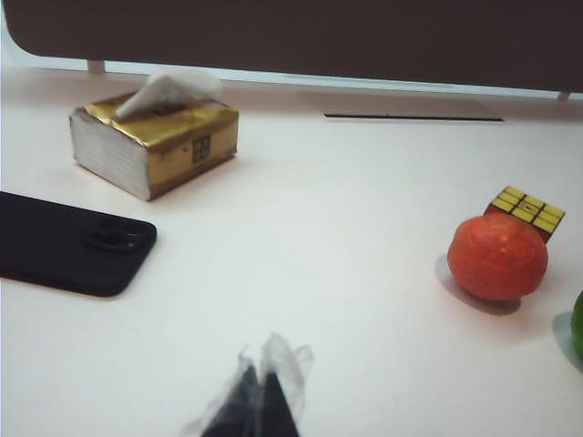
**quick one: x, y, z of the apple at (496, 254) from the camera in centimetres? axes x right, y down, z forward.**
[15.1, 2.7, 31.8]

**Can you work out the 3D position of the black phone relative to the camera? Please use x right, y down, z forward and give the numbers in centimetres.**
[-17.8, 1.9, 30.4]

